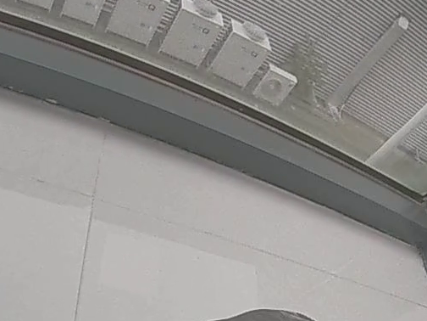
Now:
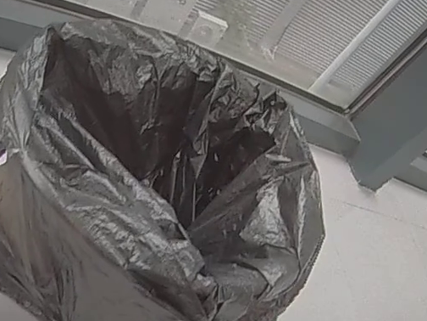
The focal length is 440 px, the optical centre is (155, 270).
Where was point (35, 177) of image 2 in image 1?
moved
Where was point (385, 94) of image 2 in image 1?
out of view
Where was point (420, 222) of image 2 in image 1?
out of view
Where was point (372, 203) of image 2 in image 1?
out of view
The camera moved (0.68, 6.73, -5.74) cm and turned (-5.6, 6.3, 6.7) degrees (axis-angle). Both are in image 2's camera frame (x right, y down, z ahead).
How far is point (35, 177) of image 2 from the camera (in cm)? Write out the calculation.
Match in image 1: it moved, so can't triangulate
Depth ≈ 20.8 cm
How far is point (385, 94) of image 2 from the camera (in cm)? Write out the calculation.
Match in image 1: out of view, so can't triangulate
Depth ≈ 79.9 cm
